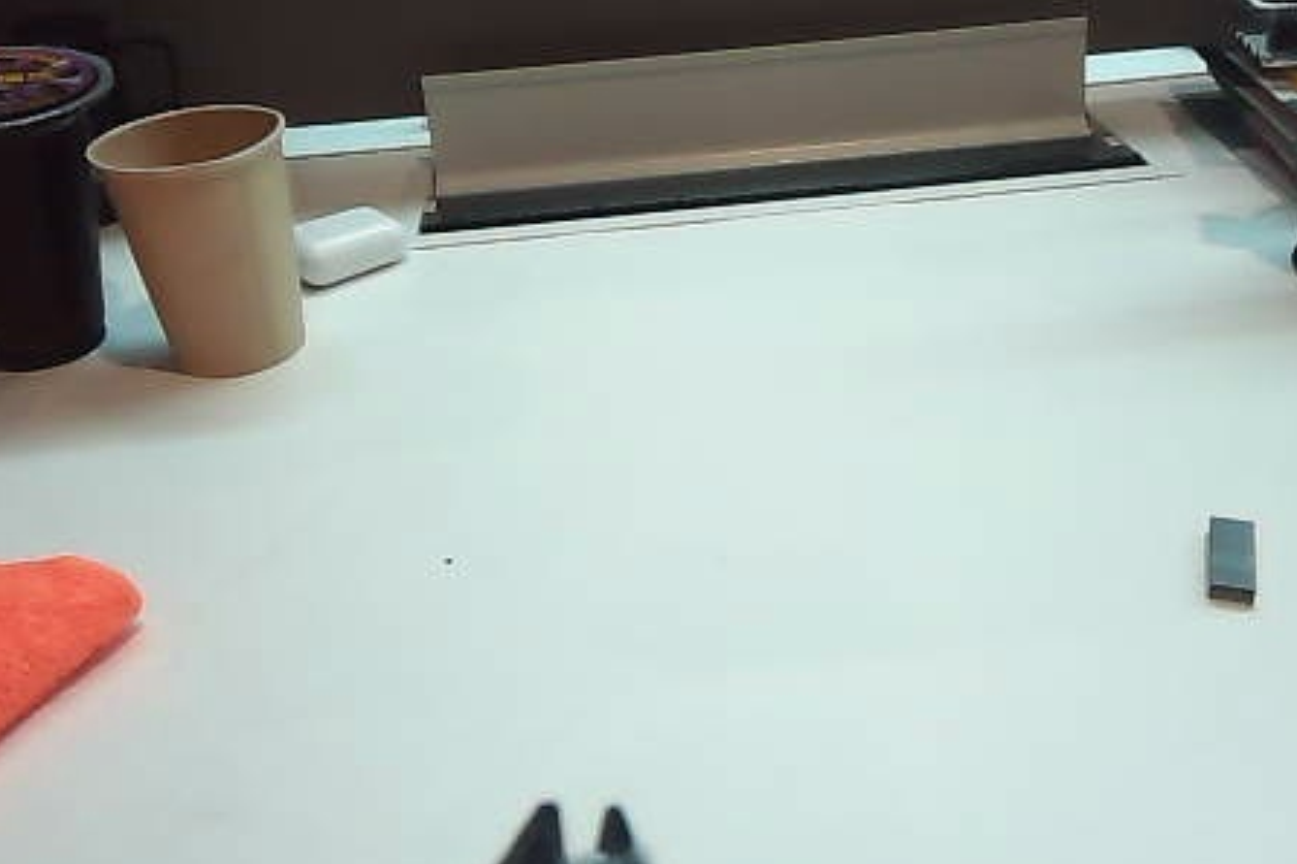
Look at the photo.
Poking the paper cup so it drifts toward the staples: left or right side, as the camera sees it? Answer: left
If you swept your eyes down from the top edge of the picture, which of the paper cup or the staples would you come to first? Answer: the paper cup
Sliding the staples away from the paper cup? Push it left or right, as the camera sees it? Answer: right
